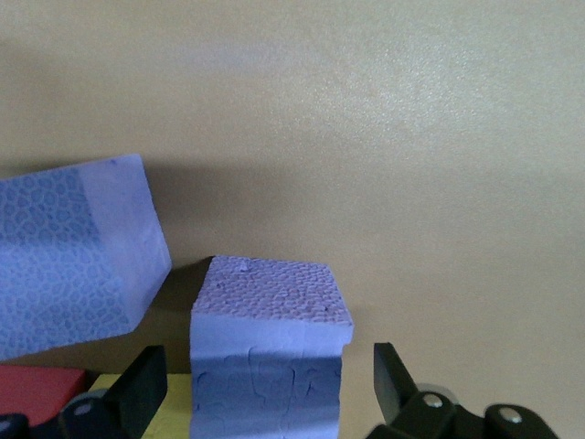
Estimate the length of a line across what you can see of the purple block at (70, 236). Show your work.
Physical span ≈ 5.8 cm
Opposite edges: (57, 169), (91, 340)
Span in pixels = √((91 - 57)² + (340 - 169)²) = 174 px
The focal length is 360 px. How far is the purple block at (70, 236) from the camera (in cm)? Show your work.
Depth = focal length · physical span / span in pixels = 360 · 5.8 / 174 = 12.0 cm
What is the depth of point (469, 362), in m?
0.207
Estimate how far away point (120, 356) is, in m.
0.185
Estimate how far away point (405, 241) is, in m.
0.186
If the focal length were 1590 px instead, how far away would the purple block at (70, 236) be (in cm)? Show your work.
Depth = focal length · physical span / span in pixels = 1590 · 5.8 / 174 = 53.0 cm
